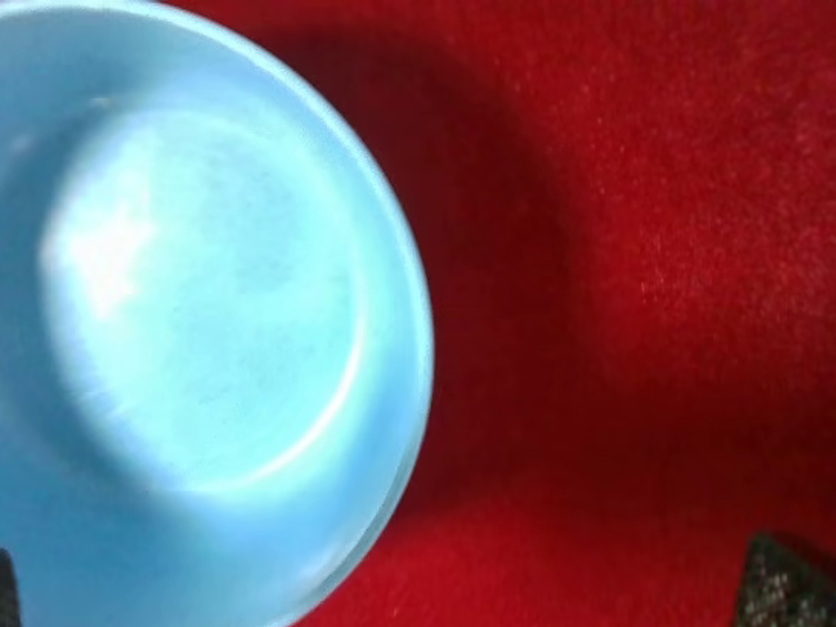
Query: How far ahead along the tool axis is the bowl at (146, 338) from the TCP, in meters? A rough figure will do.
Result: 0.10 m
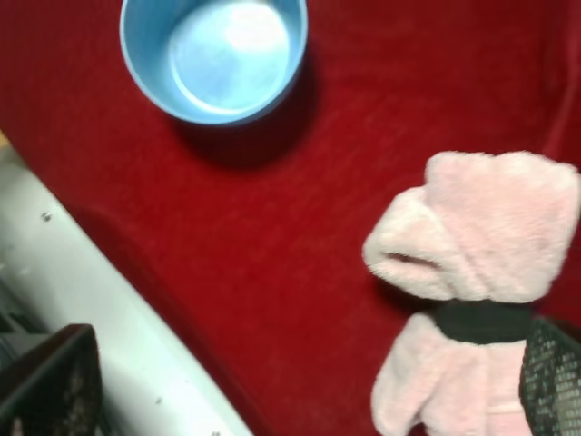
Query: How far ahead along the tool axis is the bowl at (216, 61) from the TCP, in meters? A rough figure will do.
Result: 0.30 m
